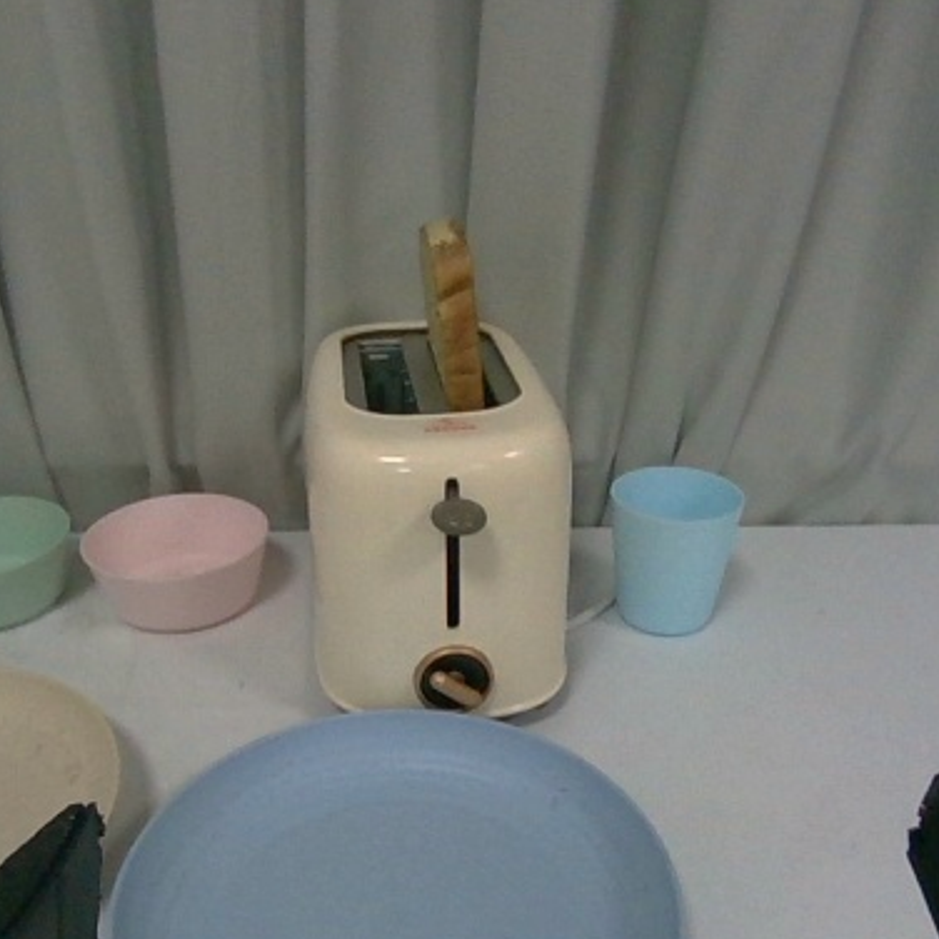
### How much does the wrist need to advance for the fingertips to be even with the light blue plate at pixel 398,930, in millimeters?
~206mm

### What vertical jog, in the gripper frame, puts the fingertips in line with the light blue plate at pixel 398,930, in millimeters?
down by 256mm

